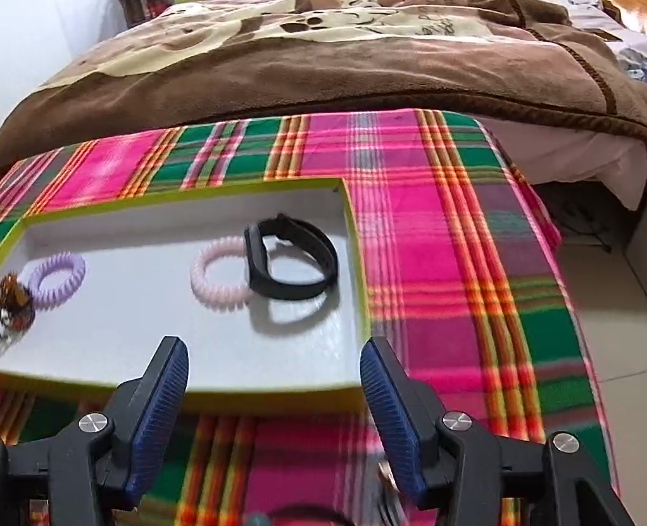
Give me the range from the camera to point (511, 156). 0.669 meters
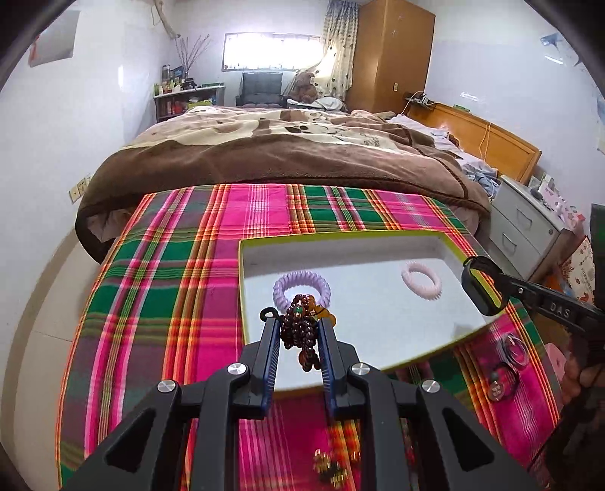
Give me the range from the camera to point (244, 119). 1.023 meters
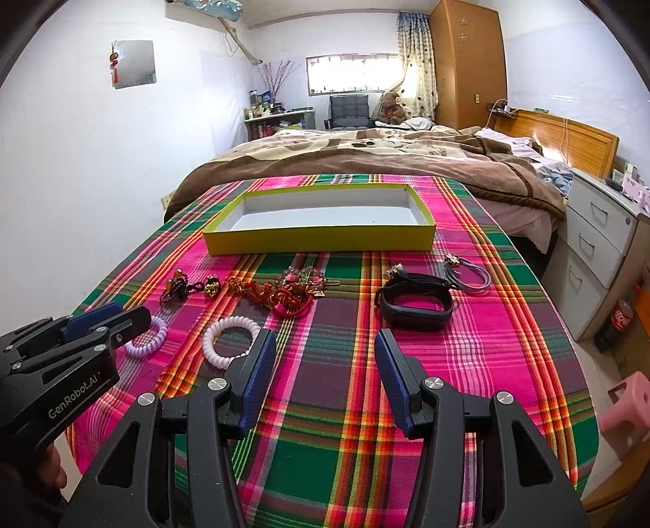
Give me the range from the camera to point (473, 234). 0.291 meters
